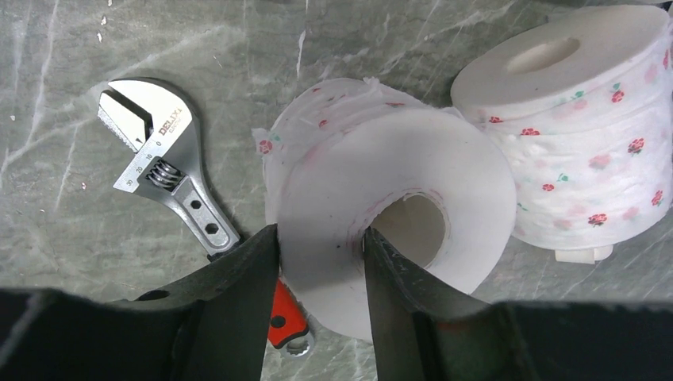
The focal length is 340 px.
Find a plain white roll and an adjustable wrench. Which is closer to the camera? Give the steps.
Plain white roll: pixel (405, 154), depth ≈ 13.1 cm
Adjustable wrench: pixel (146, 109), depth ≈ 19.3 cm
Depths: 13.1 < 19.3
Answer: plain white roll
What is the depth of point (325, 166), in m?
0.126
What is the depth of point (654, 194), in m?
0.198
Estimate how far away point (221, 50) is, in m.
0.204
